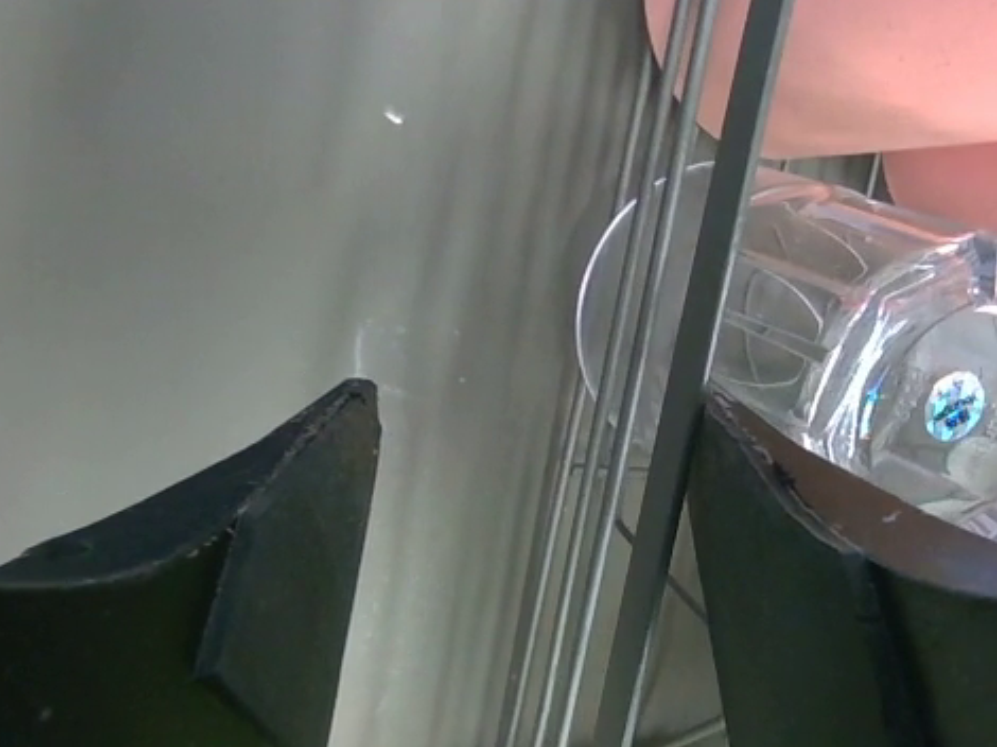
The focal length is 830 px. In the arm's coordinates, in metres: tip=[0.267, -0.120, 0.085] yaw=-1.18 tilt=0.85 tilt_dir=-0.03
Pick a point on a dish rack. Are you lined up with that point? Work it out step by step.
Dish rack: at (563, 620)
Spot straight below the gripper: (412, 338)
Offset right in the image ~ 0.045 m
Offset up in the image ~ -0.088 m
Image right, in the arm's axes = (cos(yaw), sin(yaw)) = (cos(-1.18), sin(-1.18)) = (0.381, -0.925)
Image up, in the arm's axes = (-sin(yaw), cos(yaw)) = (0.925, 0.381)
Move = offset right * image right + offset up * image up = 0.045 * (0.381, -0.925) + (-0.088) * (0.925, 0.381) = (-0.064, -0.075) m
Target = tip + move = (0.267, -0.120) + (-0.064, -0.075) = (0.203, -0.195) m
Distance to move = sqrt((-0.064)**2 + (-0.075)**2) = 0.099 m
Lined up (within 0.02 m)? 0.099 >= 0.02, so no
